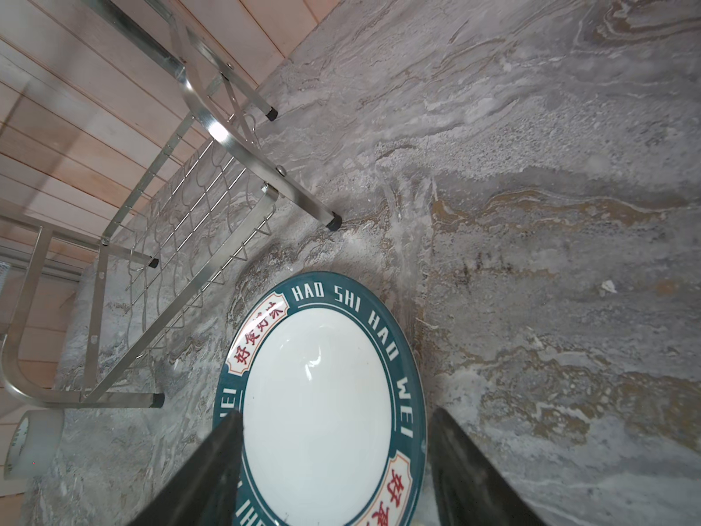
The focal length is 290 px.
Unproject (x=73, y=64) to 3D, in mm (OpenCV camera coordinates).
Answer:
(-425, -286, 423)

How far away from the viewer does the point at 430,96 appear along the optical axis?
0.888 ft

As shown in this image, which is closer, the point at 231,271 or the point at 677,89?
the point at 677,89

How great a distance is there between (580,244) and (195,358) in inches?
15.08

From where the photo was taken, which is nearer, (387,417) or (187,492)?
(187,492)

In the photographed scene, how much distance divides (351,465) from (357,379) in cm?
5.4

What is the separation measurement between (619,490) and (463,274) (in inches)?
4.74

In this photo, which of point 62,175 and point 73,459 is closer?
point 73,459

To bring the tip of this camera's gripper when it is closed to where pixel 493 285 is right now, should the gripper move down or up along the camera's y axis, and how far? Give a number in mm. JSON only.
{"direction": "up", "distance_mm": 36}

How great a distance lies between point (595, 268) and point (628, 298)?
19 millimetres

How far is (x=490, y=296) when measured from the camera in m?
0.20

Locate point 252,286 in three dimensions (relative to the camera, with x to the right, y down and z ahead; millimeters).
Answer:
(-113, 25, 330)

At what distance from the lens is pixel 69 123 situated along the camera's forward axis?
1.589ft

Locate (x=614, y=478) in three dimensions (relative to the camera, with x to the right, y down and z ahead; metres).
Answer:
(0.122, 0.093, 0.144)

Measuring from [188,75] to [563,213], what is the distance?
265 millimetres

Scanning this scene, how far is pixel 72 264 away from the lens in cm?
74.3

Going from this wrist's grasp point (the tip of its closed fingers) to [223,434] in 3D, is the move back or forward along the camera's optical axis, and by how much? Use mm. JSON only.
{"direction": "back", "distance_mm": 18}

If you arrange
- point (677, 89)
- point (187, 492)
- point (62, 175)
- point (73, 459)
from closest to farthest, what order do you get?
point (187, 492), point (677, 89), point (73, 459), point (62, 175)

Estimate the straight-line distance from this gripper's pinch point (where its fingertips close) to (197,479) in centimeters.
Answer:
4.2

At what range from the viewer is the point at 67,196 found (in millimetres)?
592

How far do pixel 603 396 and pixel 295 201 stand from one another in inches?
8.82

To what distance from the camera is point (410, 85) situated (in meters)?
0.29

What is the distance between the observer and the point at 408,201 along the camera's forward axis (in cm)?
25.1

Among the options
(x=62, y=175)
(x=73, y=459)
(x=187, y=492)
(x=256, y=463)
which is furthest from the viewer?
(x=62, y=175)

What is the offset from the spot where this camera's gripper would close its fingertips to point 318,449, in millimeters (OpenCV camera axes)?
(-19, 86, 133)

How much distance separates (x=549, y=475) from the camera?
0.16 m

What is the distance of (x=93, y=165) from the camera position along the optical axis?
551 millimetres
